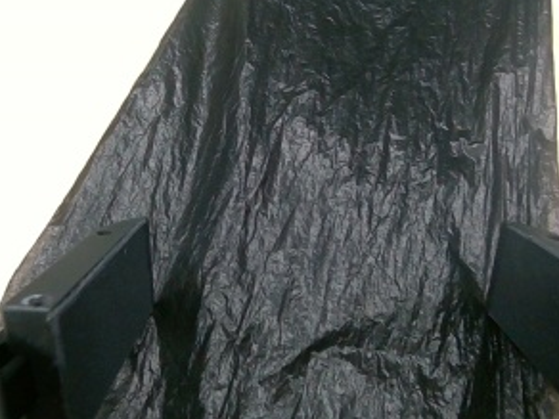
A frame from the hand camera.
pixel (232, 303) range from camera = 3.6 inches
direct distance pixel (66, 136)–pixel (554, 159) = 5.4 inches
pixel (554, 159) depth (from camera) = 4.1 inches
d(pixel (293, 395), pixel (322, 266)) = 1.1 inches
